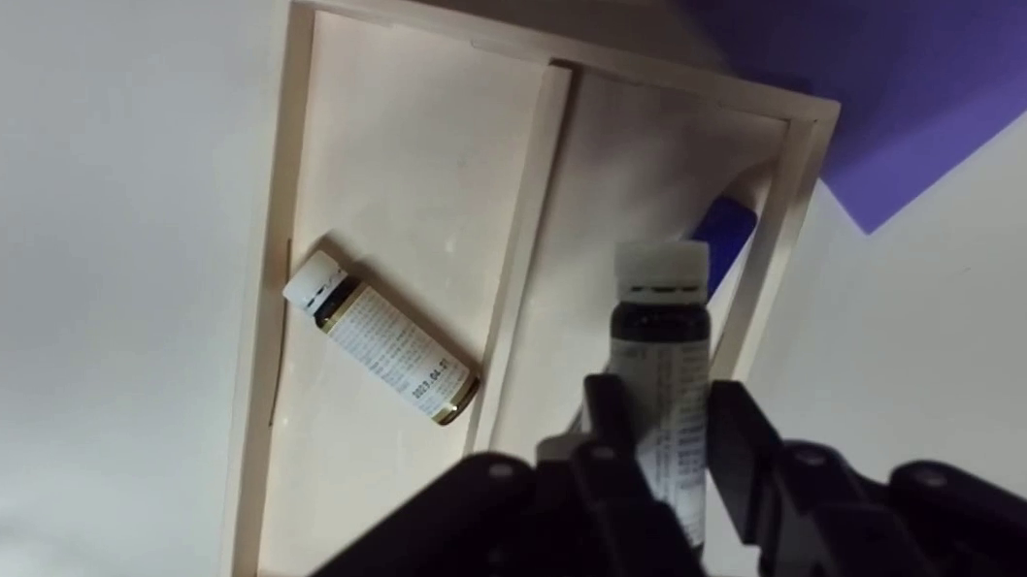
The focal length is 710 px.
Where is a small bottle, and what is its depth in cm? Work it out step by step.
Position in the image: (382, 339)
Opposite edges: (298, 269), (465, 406)
Apparent size = √((465 - 298)² + (406 - 269)²) = 216 px
True size ≈ 7.8 cm
Depth = focal length · true size / apparent size = 710 · 7.8 / 216 = 25.6 cm
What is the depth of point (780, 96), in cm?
22.6
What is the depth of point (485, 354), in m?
0.278
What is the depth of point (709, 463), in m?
0.168
